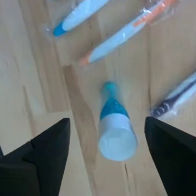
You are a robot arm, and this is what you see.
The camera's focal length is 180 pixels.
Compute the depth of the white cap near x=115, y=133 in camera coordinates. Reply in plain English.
The picture puts the white cap near x=115, y=133 at a depth of 9.5 cm.
